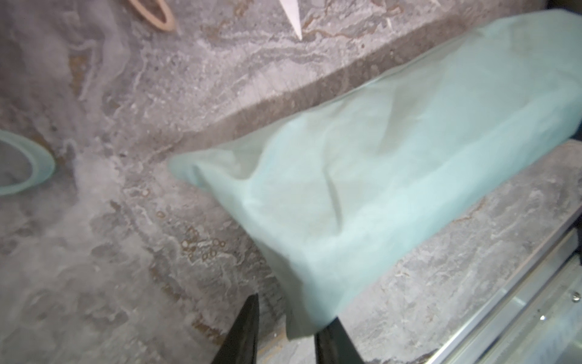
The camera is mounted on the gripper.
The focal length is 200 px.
Operator: For this image, determine the depth of the spot at x=158, y=30. A rough figure will do.
Robot: About 7 cm.
Operator: How far off is the spot at x=201, y=311 from the spot at x=270, y=78? A rough figure will do.
Robot: About 10 cm.
Operator: Estimate the distance between the camera and the spot at x=219, y=41. A rough figure will do.
Robot: About 8 cm.
Operator: Depth reading at the spot at x=270, y=78? A rough figure will do.
Robot: About 9 cm.
Operator: Say which is more distant from the camera: the spot at x=244, y=238 or the spot at x=394, y=333.
Robot: The spot at x=394, y=333.
Operator: What's the distance to the spot at x=233, y=87 from the camera position? A rough figure will do.
Robot: About 8 cm.
